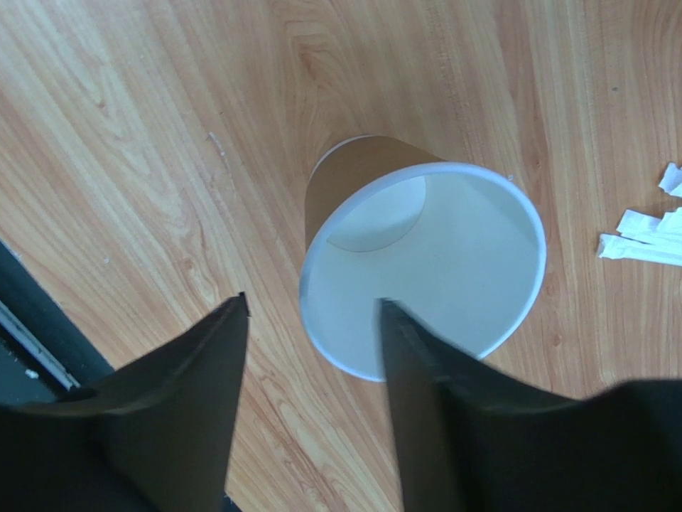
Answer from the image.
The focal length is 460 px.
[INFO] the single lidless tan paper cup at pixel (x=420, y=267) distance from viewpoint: 224 mm
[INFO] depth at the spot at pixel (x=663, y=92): 245 mm
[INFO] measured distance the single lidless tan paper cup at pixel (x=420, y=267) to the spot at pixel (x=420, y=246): 13 mm
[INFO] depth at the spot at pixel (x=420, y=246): 233 mm
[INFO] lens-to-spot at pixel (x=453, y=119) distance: 231 mm
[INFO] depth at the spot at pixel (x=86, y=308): 243 mm
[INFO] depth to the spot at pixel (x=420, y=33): 208 mm
